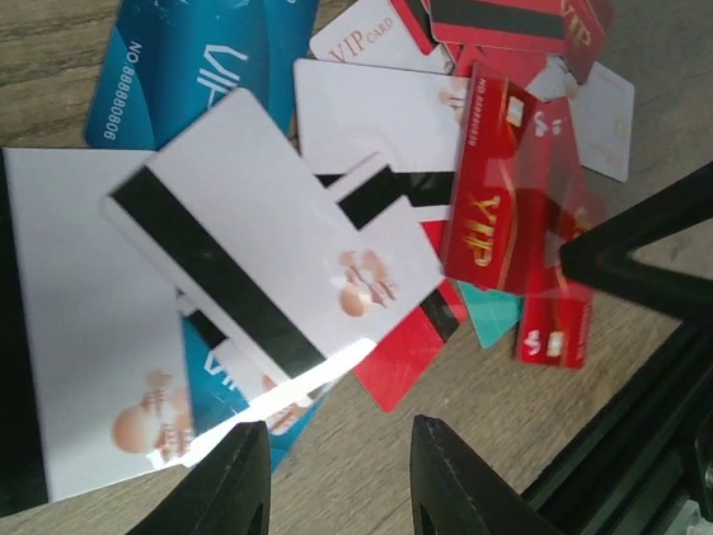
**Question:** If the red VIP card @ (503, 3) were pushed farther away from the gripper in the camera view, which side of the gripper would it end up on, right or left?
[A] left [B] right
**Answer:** [B] right

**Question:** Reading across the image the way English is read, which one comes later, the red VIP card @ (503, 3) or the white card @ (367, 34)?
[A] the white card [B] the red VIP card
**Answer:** [B] the red VIP card

